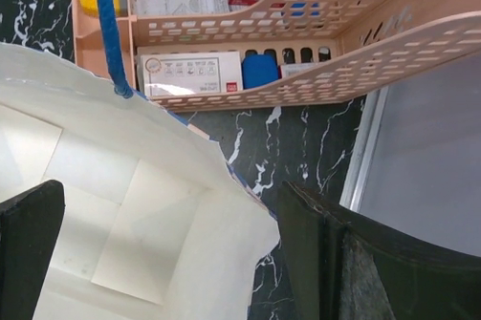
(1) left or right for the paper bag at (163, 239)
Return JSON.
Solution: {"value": "left"}
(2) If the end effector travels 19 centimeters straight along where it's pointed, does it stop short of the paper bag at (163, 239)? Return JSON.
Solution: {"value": false}
